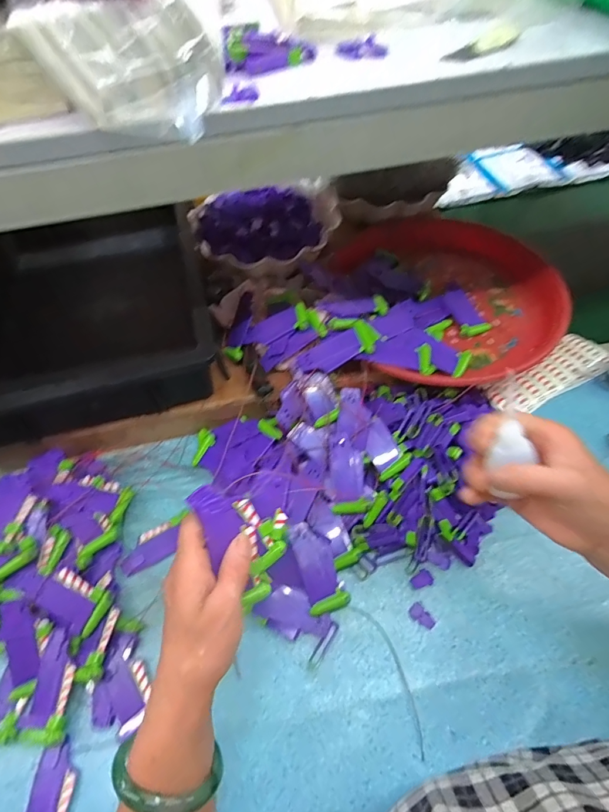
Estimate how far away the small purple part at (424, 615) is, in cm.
42.1
